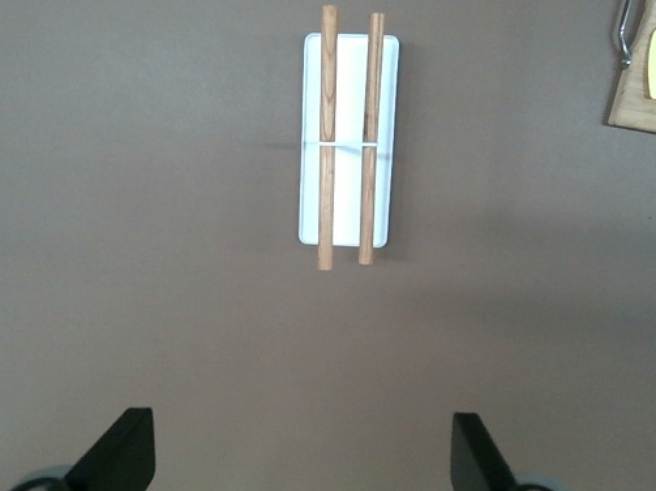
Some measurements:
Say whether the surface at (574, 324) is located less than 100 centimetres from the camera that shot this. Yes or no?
yes
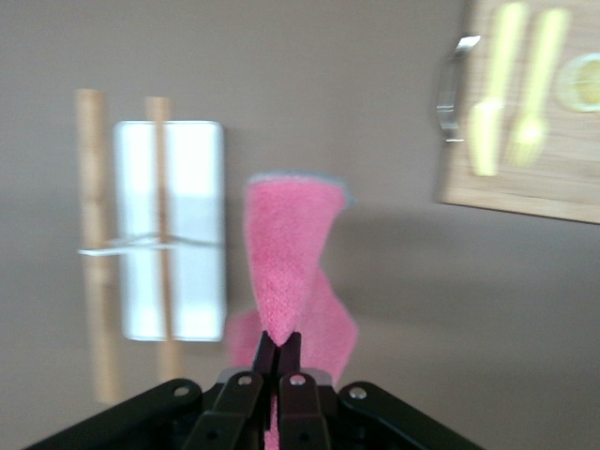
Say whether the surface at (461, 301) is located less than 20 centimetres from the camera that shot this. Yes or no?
no
